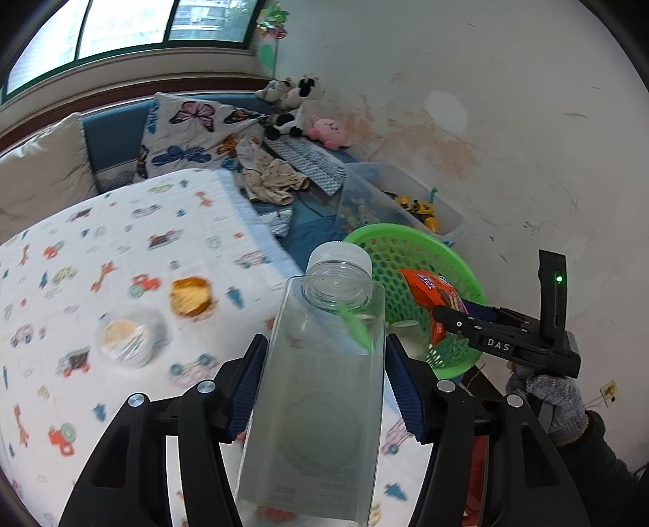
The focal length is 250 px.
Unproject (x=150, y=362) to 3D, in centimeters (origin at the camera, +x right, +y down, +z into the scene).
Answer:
(-17.5, 8.8, 19.7)

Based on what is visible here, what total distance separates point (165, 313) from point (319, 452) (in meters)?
0.24

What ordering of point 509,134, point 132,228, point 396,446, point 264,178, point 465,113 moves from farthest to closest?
point 264,178 > point 465,113 > point 509,134 > point 132,228 > point 396,446

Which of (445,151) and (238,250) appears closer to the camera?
(238,250)

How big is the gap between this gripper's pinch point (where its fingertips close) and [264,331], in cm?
15.3

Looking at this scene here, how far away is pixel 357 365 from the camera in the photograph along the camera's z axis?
0.325ft

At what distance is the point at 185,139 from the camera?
0.81 m

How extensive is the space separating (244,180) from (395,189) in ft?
2.10

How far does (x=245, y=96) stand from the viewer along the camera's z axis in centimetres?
100.1

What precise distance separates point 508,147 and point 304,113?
3.016 ft

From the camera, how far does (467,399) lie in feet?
0.22

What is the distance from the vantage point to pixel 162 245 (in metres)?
0.30

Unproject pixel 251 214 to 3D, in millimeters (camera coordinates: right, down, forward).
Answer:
(-120, -103, 397)

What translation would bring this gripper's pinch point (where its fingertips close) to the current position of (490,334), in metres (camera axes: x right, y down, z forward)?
(0.145, 0.016, 0.048)

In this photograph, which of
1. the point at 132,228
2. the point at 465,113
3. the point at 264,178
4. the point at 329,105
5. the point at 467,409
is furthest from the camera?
the point at 329,105

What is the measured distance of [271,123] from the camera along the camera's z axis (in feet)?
3.59

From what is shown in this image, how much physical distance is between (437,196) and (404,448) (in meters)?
0.92

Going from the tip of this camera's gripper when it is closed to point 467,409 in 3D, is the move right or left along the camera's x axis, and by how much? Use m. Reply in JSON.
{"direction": "right", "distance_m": 0.046}

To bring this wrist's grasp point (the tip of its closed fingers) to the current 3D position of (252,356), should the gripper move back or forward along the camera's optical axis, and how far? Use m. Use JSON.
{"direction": "back", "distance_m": 0.034}

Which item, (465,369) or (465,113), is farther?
(465,113)

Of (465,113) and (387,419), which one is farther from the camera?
(465,113)

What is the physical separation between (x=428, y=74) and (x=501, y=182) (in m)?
0.52

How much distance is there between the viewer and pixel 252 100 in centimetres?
102.3

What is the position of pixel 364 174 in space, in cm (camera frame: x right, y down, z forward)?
(15.9, -40.0, 91.8)

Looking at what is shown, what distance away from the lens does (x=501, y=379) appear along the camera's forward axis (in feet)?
2.94

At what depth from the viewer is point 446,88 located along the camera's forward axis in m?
0.67
